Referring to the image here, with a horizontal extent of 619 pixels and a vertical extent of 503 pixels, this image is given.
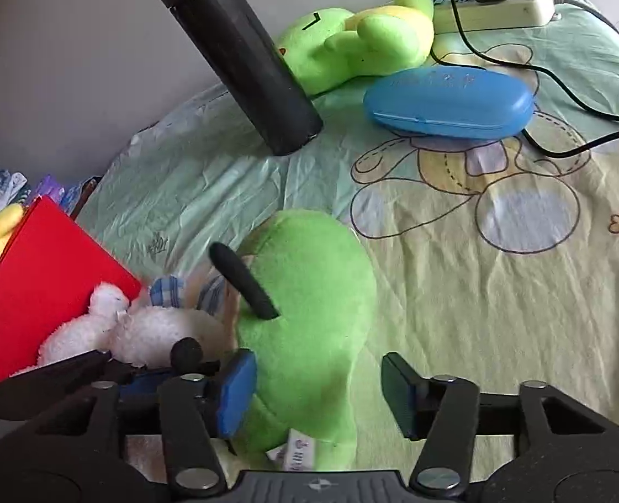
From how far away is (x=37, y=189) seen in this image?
73.0 cm

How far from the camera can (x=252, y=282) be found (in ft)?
0.441

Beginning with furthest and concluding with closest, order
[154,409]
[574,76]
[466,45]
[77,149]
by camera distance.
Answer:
[77,149] > [466,45] > [574,76] > [154,409]

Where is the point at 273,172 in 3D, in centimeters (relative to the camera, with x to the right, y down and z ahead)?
(-3.4, -7.4, 38.1)

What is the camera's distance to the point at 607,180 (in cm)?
19.9

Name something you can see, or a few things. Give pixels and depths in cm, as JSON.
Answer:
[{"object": "red box", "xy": [34, 297], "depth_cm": 26.2}, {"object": "green frog plush", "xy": [360, 43], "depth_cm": 34.9}, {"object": "blue case", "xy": [448, 104], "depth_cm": 27.8}, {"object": "black flask", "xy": [244, 59], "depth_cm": 32.4}, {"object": "white plush", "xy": [144, 324], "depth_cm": 20.6}]

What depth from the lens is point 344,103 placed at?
0.399 metres

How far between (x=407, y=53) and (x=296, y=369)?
312 millimetres

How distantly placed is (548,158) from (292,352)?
0.701ft

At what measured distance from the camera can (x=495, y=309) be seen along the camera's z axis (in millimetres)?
194

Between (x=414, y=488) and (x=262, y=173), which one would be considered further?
(x=262, y=173)

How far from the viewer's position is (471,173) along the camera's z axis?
0.259 metres

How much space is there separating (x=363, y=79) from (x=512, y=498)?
0.430 metres

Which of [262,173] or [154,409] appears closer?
[154,409]

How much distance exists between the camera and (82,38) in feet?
1.958

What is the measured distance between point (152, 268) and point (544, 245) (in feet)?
1.089

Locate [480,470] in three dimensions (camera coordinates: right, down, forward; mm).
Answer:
(72, 93, 147)

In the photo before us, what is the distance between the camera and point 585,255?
0.183 m
